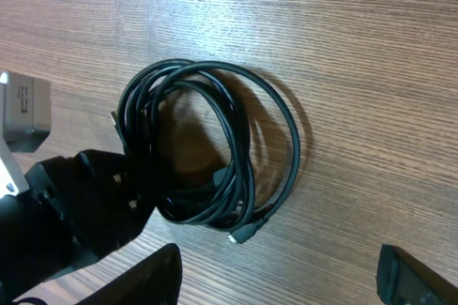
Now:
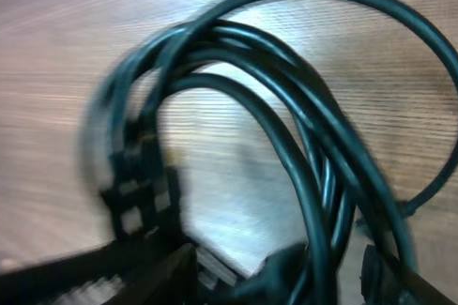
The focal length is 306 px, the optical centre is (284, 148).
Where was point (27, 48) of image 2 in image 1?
out of view
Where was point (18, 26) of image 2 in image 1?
out of view
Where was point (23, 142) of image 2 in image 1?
out of view
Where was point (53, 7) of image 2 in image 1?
out of view
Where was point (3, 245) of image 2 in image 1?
out of view
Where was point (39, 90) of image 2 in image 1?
out of view
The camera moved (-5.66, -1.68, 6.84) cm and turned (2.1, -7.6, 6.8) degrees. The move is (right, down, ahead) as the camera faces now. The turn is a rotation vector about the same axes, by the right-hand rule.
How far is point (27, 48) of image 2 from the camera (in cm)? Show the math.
Match in image 1: out of view, so can't triangulate
Depth ~ 32.1 cm
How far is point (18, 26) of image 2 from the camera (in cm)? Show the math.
Match in image 1: out of view, so can't triangulate
Depth ~ 32.1 cm
